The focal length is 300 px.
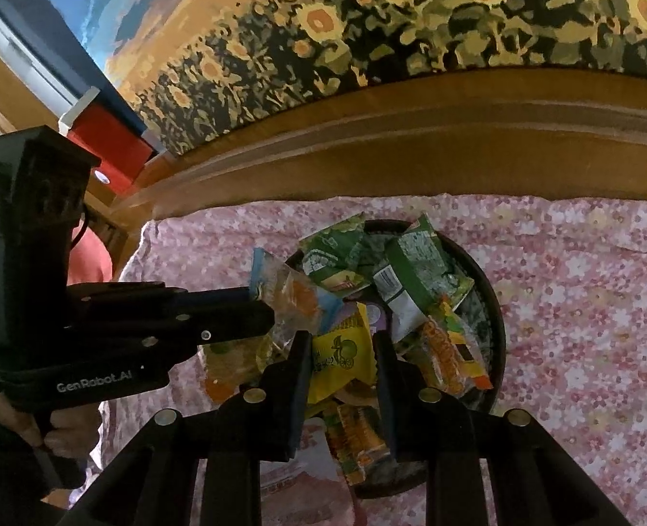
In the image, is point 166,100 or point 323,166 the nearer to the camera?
point 323,166

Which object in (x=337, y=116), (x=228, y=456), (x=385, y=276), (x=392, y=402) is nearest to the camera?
(x=228, y=456)

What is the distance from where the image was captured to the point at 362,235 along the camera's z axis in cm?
18.6

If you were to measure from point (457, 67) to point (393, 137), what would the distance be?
2.43 inches

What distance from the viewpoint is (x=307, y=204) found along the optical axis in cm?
23.4

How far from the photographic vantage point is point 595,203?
0.110 meters

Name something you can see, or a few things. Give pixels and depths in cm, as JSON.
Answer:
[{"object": "pale packet", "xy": [305, 484], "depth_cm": 11.1}, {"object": "yellow packet", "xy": [344, 354], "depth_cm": 10.9}, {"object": "red box", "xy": [108, 142], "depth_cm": 43.2}]

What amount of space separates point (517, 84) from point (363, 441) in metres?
0.207

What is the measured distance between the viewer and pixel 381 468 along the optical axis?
0.429 ft

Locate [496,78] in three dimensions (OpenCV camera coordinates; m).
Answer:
(0.095, -0.104, 0.121)

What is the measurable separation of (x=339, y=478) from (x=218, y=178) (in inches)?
10.22

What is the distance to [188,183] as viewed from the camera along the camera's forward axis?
29.5cm

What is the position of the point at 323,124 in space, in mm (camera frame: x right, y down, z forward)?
(-1, -91, 180)

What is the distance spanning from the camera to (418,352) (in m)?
0.137

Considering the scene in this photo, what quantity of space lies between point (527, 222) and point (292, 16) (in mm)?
193

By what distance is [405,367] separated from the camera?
0.307 ft

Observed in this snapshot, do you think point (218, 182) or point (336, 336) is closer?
point (336, 336)

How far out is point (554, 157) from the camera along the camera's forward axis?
0.112m
